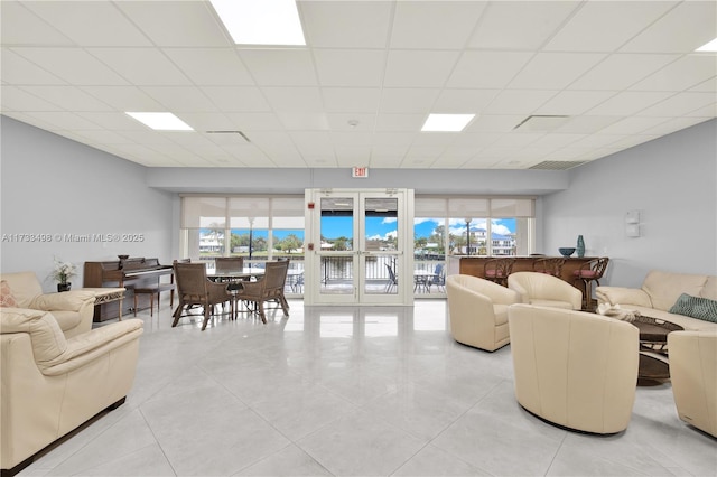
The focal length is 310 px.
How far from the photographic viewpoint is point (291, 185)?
6566mm

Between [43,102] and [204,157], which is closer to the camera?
[43,102]

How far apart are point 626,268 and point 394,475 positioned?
218 inches

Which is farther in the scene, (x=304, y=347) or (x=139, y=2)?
(x=304, y=347)

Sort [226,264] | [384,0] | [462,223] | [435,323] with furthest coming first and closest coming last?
[462,223] > [226,264] > [435,323] > [384,0]

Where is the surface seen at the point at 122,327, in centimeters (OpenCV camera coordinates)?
(-183, 69, 238)

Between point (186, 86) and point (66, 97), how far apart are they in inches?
58.5

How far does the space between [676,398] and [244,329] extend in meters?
4.78

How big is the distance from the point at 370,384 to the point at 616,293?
13.1 ft

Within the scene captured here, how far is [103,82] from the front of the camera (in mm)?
3062

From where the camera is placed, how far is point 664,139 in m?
4.52

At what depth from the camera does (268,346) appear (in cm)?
397

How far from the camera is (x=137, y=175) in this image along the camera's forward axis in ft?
20.3

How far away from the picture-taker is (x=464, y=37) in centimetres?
237

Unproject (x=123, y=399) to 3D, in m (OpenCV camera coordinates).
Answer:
(-1.95, 1.33, 2.54)

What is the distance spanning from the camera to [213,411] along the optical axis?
7.97 feet

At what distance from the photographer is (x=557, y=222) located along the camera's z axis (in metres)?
6.97

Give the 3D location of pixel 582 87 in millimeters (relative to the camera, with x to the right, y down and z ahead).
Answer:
(2273, -1532, 3115)

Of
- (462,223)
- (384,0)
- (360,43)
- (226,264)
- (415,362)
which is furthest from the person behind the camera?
(462,223)

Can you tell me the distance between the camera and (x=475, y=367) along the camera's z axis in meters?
3.30

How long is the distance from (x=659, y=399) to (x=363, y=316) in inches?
154

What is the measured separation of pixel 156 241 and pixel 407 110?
6.16 m

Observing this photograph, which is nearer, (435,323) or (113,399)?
(113,399)
